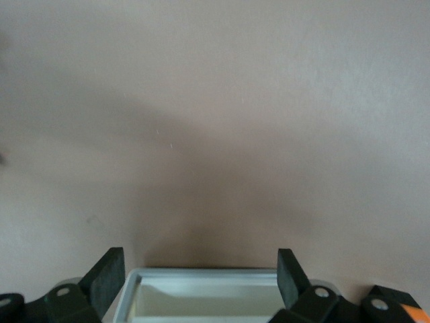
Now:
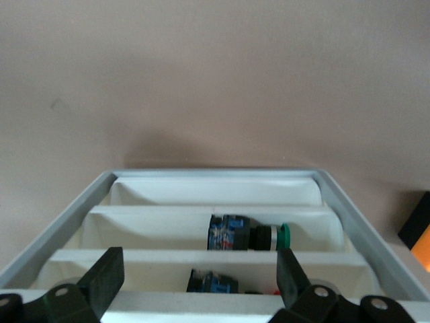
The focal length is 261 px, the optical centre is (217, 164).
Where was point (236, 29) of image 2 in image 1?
[245, 180]
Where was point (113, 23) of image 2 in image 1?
[149, 170]
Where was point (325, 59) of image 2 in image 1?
[308, 202]
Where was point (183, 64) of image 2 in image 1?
[202, 200]
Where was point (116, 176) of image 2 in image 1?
[140, 276]
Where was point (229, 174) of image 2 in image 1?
[232, 275]
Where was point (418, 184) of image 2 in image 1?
[369, 280]
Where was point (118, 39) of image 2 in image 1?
[151, 180]
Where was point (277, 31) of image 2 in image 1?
[275, 184]
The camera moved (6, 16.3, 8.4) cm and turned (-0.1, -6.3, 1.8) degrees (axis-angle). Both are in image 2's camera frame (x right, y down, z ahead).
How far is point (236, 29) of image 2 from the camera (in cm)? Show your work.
In image 1: (245, 180)
Lens distortion: small
With the camera's turn undone = (245, 180) rotated by (0.1, 6.3, -1.8) degrees = (275, 178)
Disparity in y = 178 - 29 = 149 px
Pixels from centre = 178 - 164 = 14 px
Depth = (focal length * move down - pixels from centre * move ahead) / disparity = (261 * 16.3 - 14 * 8.4) / 149 = (4254.3 - 117.6) / 149 = 4136.7 / 149 = 27.8 cm
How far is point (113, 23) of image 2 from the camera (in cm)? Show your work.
In image 1: (149, 170)
Lens distortion: small
With the camera's turn undone = (149, 170) rotated by (0.1, 6.3, -1.8) degrees = (179, 171)
Disparity in y = 171 - 23 = 148 px
Pixels from centre = 171 - 164 = 7 px
Depth = (focal length * move down - pixels from centre * move ahead) / disparity = (261 * 16.3 - 7 * 8.4) / 148 = (4254.3 - 58.8) / 148 = 4195.5 / 148 = 28.3 cm
